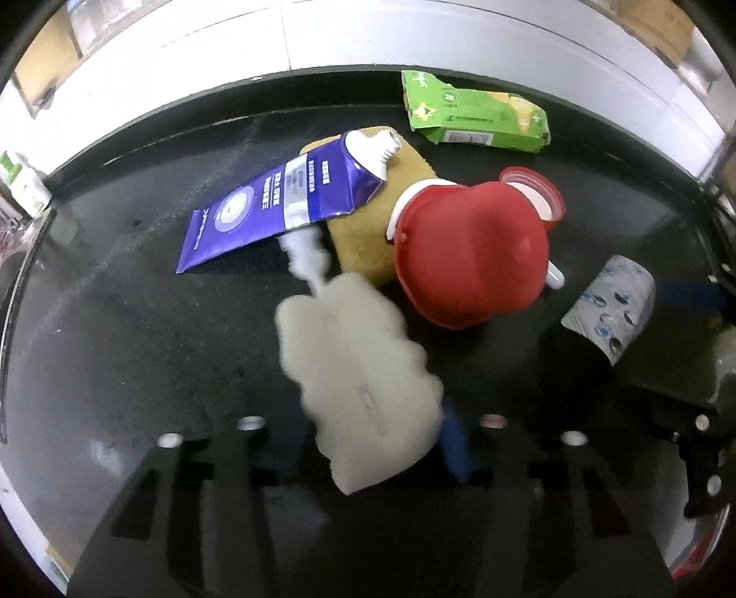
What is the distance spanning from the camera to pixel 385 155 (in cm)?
11.9

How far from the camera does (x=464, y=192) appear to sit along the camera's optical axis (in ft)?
0.31

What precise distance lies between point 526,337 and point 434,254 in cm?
7.9

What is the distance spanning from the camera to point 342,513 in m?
0.10

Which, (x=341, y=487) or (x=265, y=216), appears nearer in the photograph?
(x=341, y=487)

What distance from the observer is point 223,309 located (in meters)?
0.14

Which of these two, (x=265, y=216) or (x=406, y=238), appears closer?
(x=406, y=238)

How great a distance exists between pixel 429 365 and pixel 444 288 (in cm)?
4.6

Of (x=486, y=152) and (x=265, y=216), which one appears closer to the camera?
(x=265, y=216)

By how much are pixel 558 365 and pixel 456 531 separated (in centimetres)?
10.1

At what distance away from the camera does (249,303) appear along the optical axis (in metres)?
0.14

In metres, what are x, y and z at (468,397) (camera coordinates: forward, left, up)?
(0.123, -0.047, -0.047)

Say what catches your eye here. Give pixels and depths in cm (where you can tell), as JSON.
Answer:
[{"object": "purple toothpaste tube", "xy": [276, 207], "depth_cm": 13.4}, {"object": "pale sponge brush", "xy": [364, 382], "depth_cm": 9.2}, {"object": "glossy black countertop", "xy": [115, 331]}]

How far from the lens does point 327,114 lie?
0.22 meters

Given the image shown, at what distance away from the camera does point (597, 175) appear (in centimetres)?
19.5

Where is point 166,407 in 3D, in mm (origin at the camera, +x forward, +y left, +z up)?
(118, 113, -60)

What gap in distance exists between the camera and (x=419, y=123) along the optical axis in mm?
176

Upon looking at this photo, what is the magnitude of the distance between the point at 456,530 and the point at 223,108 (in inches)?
14.93
